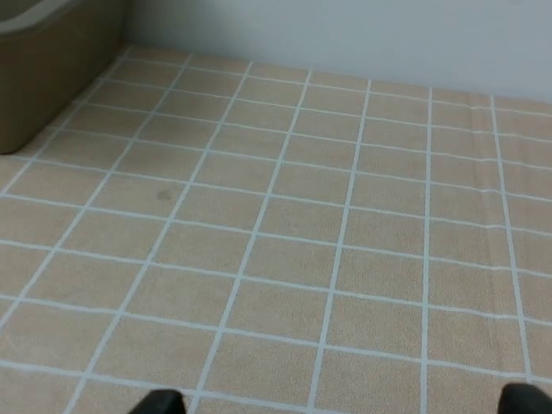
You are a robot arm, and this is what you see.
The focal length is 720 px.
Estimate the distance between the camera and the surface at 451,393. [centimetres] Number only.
30.4
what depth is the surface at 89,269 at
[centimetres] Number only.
36.1
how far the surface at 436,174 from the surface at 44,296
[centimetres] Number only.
24.7
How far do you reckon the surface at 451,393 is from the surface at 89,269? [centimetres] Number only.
18.3
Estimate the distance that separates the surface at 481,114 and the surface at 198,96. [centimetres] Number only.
20.7
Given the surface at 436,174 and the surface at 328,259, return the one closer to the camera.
surface at 328,259
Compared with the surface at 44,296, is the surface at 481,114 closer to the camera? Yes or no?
no
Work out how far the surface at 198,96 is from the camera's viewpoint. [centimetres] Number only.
53.1
